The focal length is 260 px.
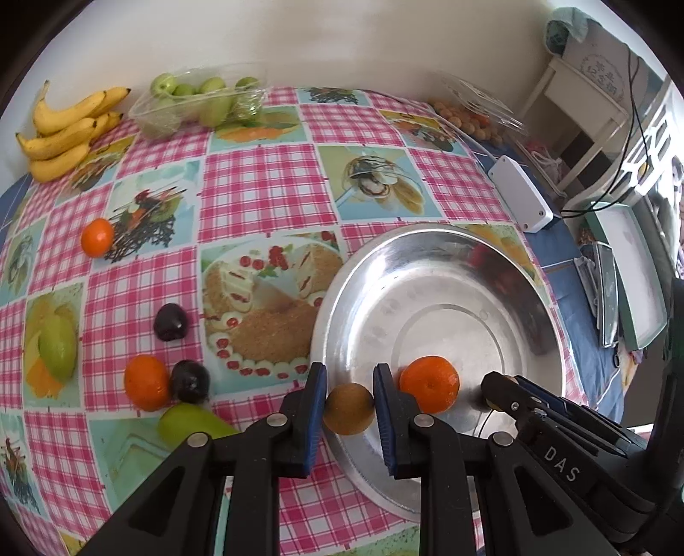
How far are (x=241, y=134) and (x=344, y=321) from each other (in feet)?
0.840

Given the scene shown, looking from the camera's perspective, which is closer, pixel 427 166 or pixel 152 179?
pixel 152 179

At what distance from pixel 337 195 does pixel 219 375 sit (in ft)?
0.618

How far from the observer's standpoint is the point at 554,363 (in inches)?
7.38

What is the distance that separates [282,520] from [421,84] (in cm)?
63.4

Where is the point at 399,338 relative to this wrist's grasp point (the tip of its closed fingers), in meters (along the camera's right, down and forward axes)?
(0.040, -0.006, 0.064)

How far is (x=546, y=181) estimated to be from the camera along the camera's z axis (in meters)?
0.408

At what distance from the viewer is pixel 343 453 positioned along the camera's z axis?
12.6 cm

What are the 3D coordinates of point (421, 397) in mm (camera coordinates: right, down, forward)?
(47, 61, 153)

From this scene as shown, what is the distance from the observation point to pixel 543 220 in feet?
0.866

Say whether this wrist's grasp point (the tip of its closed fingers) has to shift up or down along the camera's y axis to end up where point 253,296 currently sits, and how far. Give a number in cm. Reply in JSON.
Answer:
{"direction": "up", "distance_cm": 3.8}

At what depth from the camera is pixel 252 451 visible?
63mm

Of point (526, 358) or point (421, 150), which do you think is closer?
point (526, 358)

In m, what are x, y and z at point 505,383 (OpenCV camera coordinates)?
(0.103, 0.054, 0.142)

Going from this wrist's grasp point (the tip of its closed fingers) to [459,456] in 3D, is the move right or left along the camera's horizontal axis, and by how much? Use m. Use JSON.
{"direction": "right", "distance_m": 0.032}

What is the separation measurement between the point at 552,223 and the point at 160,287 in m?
0.495

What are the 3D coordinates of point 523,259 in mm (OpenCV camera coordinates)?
(218, -51, 268)

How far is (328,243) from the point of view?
0.213 metres

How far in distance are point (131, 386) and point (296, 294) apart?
0.135m

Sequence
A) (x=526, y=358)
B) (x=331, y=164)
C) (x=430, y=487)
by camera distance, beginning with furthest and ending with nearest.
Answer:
1. (x=331, y=164)
2. (x=526, y=358)
3. (x=430, y=487)

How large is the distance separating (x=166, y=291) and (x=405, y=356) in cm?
19.1

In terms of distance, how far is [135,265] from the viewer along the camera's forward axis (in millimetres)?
168

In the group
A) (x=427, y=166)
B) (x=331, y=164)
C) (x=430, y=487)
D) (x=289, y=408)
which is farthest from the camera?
(x=427, y=166)

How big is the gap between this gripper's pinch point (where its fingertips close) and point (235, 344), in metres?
0.085

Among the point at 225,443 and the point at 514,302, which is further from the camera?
the point at 514,302

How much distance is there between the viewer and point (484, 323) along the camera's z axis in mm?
218

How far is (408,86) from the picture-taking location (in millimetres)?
362
